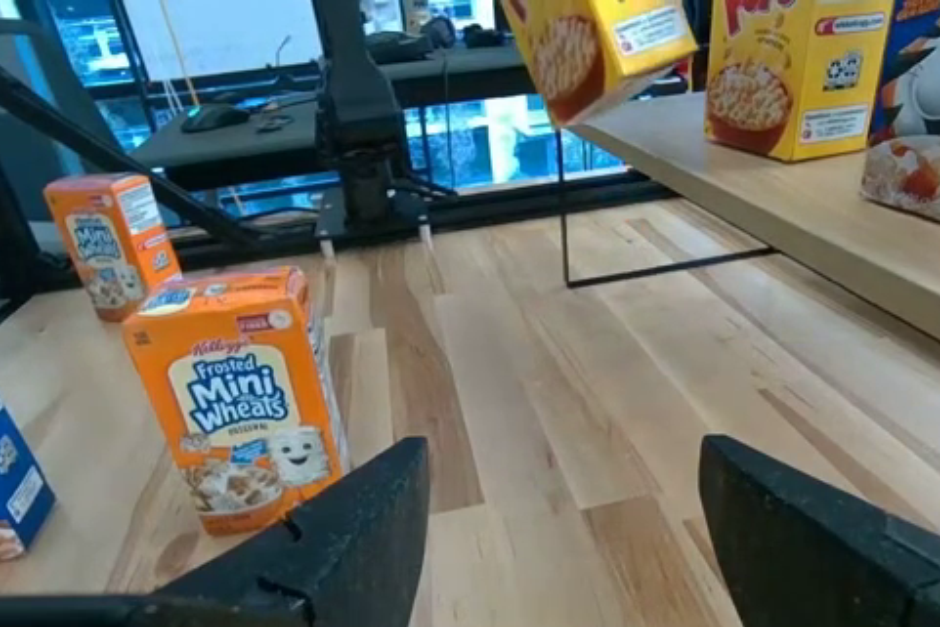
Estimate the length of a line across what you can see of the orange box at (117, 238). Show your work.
Physical size ≈ 8.4 cm
Opposite edges: (72, 257), (161, 220)
Size in the image = √((161 − 72)² + (257 − 220)²) = 96 px
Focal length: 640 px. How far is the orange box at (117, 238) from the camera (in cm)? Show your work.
Distance = focal length × physical size / size in the image = 640 × 8.4 / 96 = 56.0 cm
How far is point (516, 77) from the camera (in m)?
1.06
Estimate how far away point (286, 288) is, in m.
0.28
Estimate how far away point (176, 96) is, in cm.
300.7
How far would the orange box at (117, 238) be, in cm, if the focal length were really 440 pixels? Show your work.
Distance = focal length × physical size / size in the image = 440 × 8.4 / 96 = 38.5 cm
